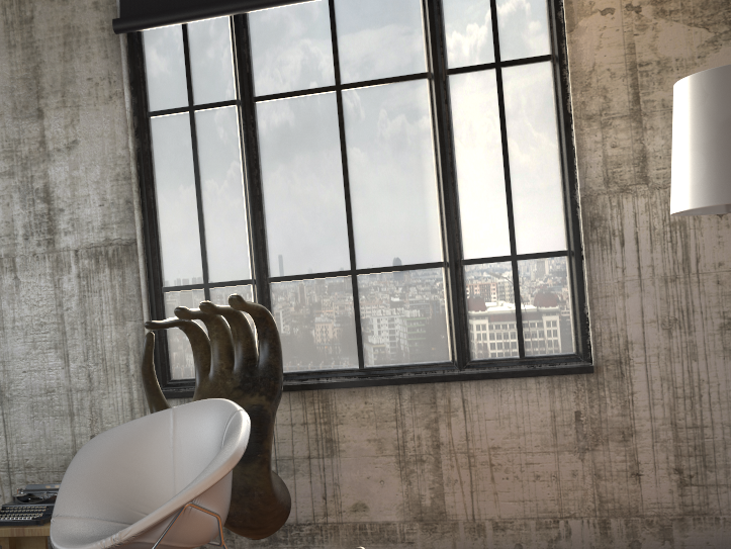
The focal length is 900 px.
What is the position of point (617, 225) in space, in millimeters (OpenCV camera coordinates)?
(1287, -247, 4606)

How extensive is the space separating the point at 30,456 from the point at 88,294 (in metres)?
1.06

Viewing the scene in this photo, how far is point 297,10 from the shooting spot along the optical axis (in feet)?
16.8

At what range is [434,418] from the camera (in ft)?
15.8

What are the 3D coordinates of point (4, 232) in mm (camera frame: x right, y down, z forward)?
(-2185, -256, 5419)

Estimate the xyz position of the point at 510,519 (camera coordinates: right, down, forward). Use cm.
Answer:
(77, 130, 471)

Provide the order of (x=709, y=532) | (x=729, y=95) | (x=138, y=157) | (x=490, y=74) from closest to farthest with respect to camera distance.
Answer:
(x=729, y=95) → (x=709, y=532) → (x=490, y=74) → (x=138, y=157)

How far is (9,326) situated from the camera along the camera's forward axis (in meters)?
5.41

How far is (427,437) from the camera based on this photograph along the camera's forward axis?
15.8 feet

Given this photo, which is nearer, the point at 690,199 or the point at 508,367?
the point at 690,199

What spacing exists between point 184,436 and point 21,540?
1719 mm

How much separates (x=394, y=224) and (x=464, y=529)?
170cm

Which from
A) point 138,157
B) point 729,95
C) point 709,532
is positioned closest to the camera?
point 729,95

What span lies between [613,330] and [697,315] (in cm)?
41

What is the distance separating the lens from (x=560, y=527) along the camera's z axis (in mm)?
4650

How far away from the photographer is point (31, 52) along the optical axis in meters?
5.38

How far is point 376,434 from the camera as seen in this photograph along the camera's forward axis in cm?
488

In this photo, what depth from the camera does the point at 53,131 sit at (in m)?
5.35

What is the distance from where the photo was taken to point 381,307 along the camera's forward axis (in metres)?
4.99

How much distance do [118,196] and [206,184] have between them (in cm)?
52

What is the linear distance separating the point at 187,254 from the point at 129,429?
4.95 ft

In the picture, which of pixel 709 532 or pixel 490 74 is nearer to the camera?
pixel 709 532

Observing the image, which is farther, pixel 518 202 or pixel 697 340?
pixel 518 202
